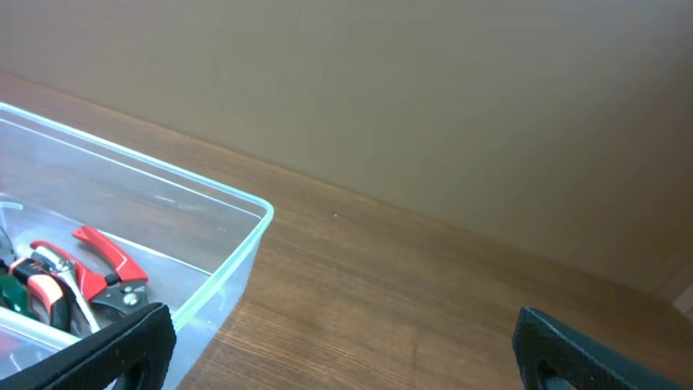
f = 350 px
Is the red pliers located on the left relative to the gripper in this image? yes
How far forward is the container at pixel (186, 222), measured from the fingertips along where the gripper points in centimeters? Round it. 23 centimeters
How far apart sideways are the gripper tips and the container, and in what direction in centimeters? Round it. left by 16 centimeters
Along the gripper's pointing direction, how far is the fingertip plane from the red pliers in centimeters? Round it. 16 centimeters
